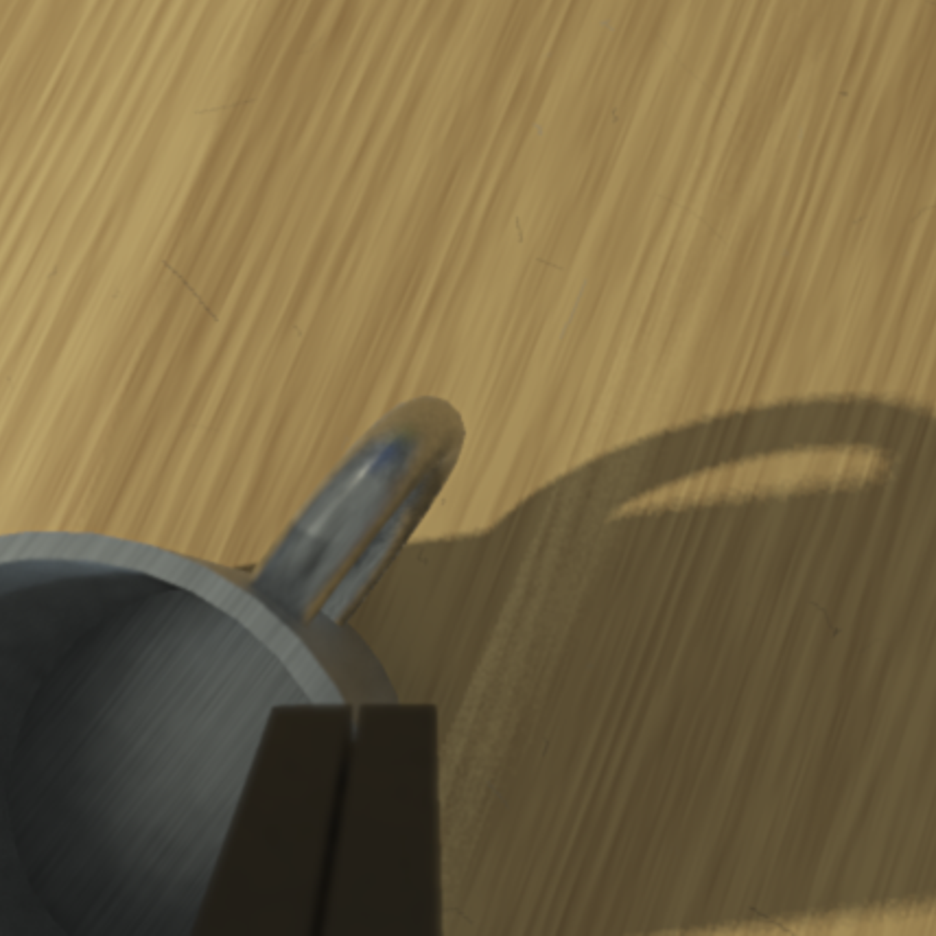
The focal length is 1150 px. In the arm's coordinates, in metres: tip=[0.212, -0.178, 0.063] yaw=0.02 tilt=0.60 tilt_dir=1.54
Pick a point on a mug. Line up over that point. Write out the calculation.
Mug: at (82, 709)
Going straight down, the gripper lands at: (403, 676)
Error right in the picture ≈ -0.058 m
Error up in the picture ≈ -0.005 m
Picture right, in the arm's axes = (cos(yaw), sin(yaw)) = (cos(0.02), sin(0.02)) = (1.000, 0.020)
Picture up, in the arm's axes = (-sin(yaw), cos(yaw)) = (-0.020, 1.000)
Move = error right × picture right + error up × picture up = -0.058 × (1.000, 0.020) + (-0.005) × (-0.020, 1.000) = (-0.058, -0.006) m
Target = tip + move = (0.212, -0.178) + (-0.058, -0.006) = (0.154, -0.184) m
Length of the move = √((-0.058)² + (-0.006)²) = 0.058 m
Already lined up (within 0.02 m)? 0.058 ≥ 0.02, so no
